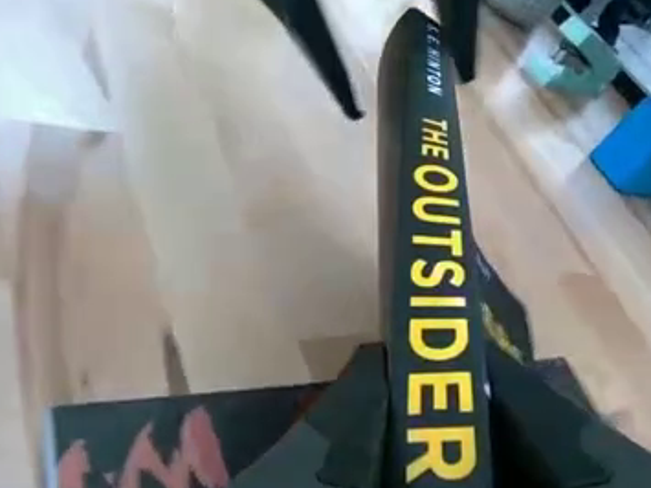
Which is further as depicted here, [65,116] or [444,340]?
[65,116]

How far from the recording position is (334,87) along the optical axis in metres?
0.20

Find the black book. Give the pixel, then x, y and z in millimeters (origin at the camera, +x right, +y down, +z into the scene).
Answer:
[426,307], at (16, 10, 91)

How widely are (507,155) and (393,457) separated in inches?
14.91

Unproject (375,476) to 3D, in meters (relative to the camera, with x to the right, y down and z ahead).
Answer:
(0.005, 0.024, 0.060)

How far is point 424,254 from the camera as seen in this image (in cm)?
10.0

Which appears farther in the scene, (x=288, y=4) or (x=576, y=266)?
(x=576, y=266)

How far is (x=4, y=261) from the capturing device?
0.19 metres

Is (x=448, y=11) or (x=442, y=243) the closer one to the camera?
(x=442, y=243)

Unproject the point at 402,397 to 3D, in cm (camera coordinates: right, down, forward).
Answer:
(1.0, 2.1, 7.8)

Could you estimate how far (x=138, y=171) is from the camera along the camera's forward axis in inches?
9.33

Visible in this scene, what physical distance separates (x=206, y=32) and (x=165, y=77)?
0.193 ft

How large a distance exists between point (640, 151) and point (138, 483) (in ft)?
1.45

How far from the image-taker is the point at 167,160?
0.816ft

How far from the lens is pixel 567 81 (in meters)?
0.56

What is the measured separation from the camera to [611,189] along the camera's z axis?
465mm

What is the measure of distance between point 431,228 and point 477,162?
291 millimetres

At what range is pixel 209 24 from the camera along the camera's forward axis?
339 mm
